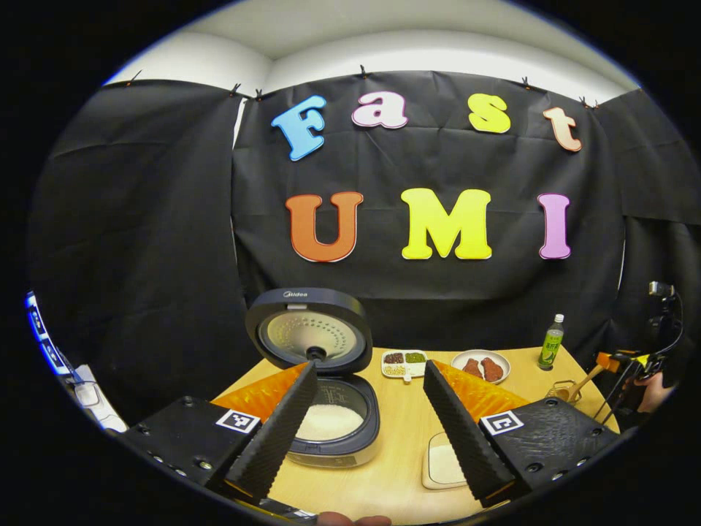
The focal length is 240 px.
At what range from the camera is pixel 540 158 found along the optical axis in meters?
0.599

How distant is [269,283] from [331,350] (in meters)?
0.638

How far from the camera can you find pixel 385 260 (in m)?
0.839

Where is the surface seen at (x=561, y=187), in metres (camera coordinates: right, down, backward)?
(0.820, -0.357, -0.591)

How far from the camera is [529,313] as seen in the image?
71.0 cm

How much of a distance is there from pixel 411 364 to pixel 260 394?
64.0 centimetres

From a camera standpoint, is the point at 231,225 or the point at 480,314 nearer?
the point at 480,314

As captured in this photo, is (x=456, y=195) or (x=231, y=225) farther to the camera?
(x=231, y=225)

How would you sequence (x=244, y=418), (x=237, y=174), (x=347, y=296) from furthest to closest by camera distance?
(x=237, y=174)
(x=347, y=296)
(x=244, y=418)

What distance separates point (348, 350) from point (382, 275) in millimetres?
480

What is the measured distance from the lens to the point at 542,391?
1.197 ft

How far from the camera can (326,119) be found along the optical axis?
2.601ft

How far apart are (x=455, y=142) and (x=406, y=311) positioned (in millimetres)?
755

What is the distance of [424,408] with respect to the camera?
43.3 cm

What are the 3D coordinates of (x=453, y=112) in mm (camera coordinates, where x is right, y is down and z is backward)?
(383, -687, -674)

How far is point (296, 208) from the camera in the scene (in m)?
0.880

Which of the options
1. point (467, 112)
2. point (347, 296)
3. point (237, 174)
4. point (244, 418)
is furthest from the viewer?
point (237, 174)

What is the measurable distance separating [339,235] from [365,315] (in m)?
0.566

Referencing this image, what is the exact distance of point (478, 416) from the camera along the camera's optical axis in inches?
2.59

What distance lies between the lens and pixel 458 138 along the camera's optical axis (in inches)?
27.33

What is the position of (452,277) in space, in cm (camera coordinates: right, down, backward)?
(36.6, 5.8, -78.1)

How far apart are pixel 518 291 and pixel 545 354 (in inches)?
13.18
